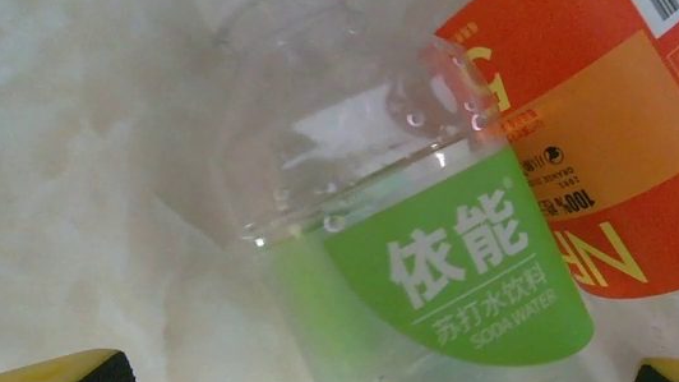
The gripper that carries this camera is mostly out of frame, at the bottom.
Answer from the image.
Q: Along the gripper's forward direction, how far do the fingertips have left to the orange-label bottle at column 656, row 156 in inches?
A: 0.9in.
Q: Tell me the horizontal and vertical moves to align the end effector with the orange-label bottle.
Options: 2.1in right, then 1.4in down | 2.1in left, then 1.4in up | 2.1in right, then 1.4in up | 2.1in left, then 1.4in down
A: 2.1in right, then 1.4in up
